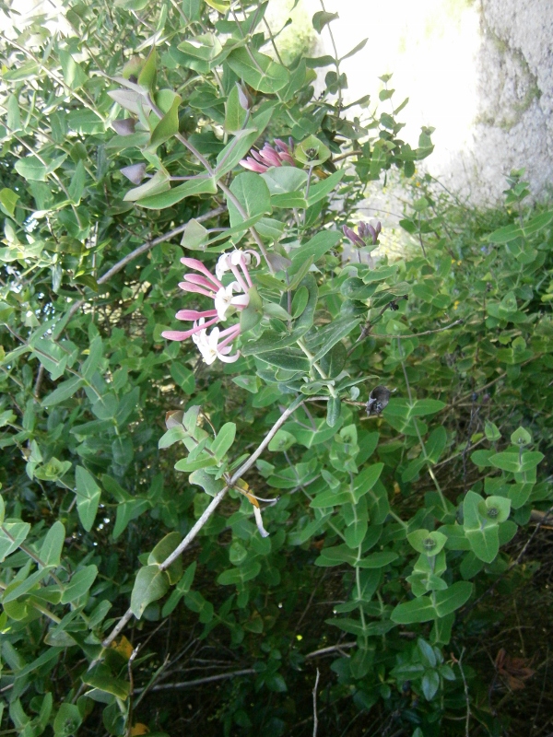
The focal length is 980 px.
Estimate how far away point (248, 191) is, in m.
0.450
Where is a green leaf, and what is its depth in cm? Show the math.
Position in the image: (178, 193)
Edge pixels: (124, 198), (215, 182)
Size in the image = √((215 − 124)² + (198 − 182)²) = 92 px
Physical size ≈ 4.3 cm
Distance = focal length × physical size / size in the image = 980 × 4.3 / 92 = 45.8 cm
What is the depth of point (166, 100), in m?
0.447
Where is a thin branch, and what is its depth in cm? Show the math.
Position in the image: (210, 509)
Edge pixels: (103, 646), (302, 397)
Size in the image = √((302 − 103)² + (646 − 397)²) = 319 px
Physical size ≈ 17.3 cm
Distance = focal length × physical size / size in the image = 980 × 17.3 / 319 = 53.1 cm
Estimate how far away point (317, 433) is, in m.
0.647
